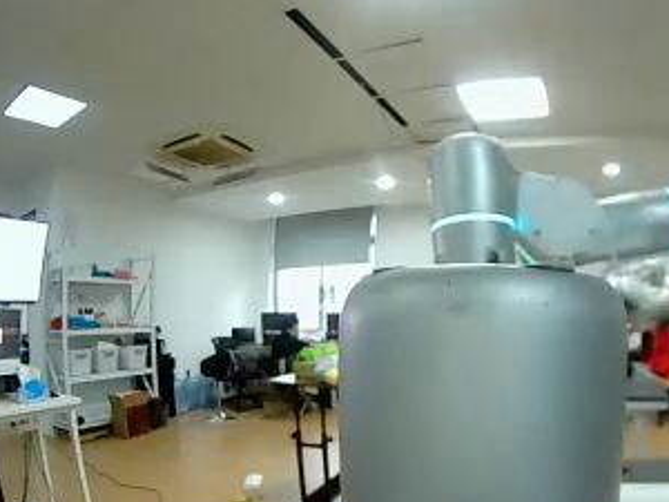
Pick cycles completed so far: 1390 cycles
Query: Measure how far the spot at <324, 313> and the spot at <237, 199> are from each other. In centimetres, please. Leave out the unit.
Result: 171
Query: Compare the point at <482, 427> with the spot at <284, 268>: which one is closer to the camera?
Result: point at <482, 427>
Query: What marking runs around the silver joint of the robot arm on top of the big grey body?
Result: A pale glowing band
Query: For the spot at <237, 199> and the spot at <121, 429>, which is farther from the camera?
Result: spot at <237, 199>
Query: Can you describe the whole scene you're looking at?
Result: I'm looking across a bright office or lab with white walls, a light brown floor and lit ceiling panels. A large grey rounded body with a silver robot arm joint on top fills much of the right side. Further back there are white shelves with bins, desks with monitors, office chairs and a window with a grey blind partly down.
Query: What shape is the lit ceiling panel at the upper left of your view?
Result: It is a flat, four-sided panel that looks like a slanted rectangle from here.
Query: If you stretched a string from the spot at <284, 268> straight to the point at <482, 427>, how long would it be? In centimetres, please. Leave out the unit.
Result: 597
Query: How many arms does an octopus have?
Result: An octopus has eight arms.
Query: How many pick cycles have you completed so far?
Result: I have completed 1390 cycles so far.
